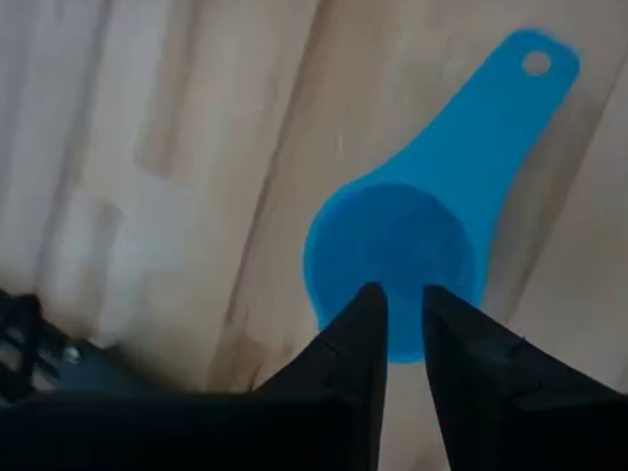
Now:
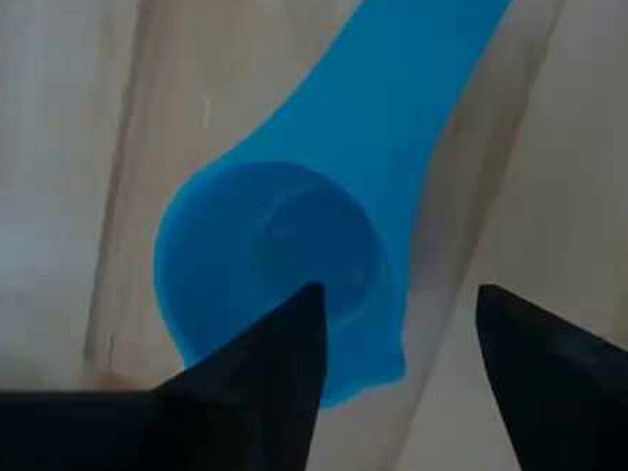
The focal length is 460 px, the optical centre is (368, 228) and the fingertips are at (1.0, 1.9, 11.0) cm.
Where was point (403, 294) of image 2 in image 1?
[482, 286]
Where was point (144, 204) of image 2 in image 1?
[286, 209]
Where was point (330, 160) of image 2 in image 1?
[441, 185]
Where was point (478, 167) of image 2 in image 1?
[545, 196]
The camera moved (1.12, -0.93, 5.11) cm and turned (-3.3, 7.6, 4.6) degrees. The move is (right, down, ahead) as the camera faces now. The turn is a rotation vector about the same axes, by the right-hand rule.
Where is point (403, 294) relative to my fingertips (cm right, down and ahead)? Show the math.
Same point in image 1: (482, 286)
Lens distortion: small
With the camera's turn undone = (482, 286) rotated by (3.3, -7.6, -4.6) degrees = (422, 252)
Shift in y = 252 - 294 = -42 px
Pixels from centre = 252 - 228 = 24 px
Depth = (focal length × move down - pixels from centre × move ahead) / shift = (460 × (-0.93) - 24 × 5.11) / (-42) = (-427.8 - 122.64) / (-42) = -550.44 / (-42) = 13.1 cm
Right of the camera = (x - centre x) × depth / focal length = (403 - 368) × 13.1 / 460 = 1.0 cm
Down from the camera = (y - centre y) × depth / focal length = (294 - 228) × 13.1 / 460 = 1.9 cm
From the fingertips = (right, down, depth) - fingertips = (1.0, 1.9, 13.1) - (1.0, 1.9, 11.0) = (0.0, 0.0, 2.1) cm
Would the fingertips close on that exact spot? no
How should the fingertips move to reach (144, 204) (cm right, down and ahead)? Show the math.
Same point in image 1: (286, 209)
Lens distortion: small
With the camera's turn undone = (286, 209) rotated by (3.3, -7.6, -4.6) degrees = (218, 191)
Shift in x = 218 - 144 = 74 px
Pixels from centre = 218 - 368 = -150 px
Depth = (focal length × move right - pixels from centre × move ahead) / shift = (460 × 1.12 - (-150) × 5.11) / 74 = (515.2 - (-766.5)) / 74 = 1281.7 / 74 = 17.3 cm
Right of the camera = (x - centre x) × depth / focal length = (144 - 368) × 17.3 / 460 = -8.4 cm
Down from the camera = (y - centre y) × depth / focal length = (204 - 228) × 17.3 / 460 = -0.9 cm
From the fingertips = (right, down, depth) - fingertips = (-8.4, -0.9, 17.3) - (1.0, 1.9, 11.0) = (-9.4, -2.8, 6.3) cm
Would the fingertips close on that exact spot? no
